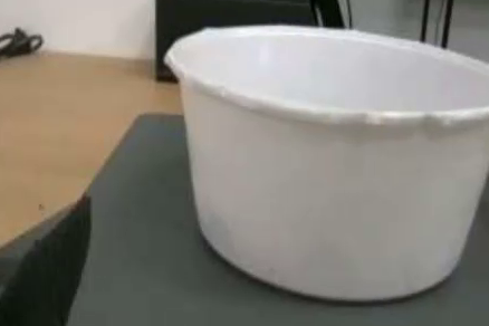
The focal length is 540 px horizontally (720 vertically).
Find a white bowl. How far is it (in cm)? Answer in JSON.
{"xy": [343, 145], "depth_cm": 27.1}
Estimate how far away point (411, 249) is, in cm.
30.5
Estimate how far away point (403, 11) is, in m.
2.97
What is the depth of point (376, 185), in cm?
28.1
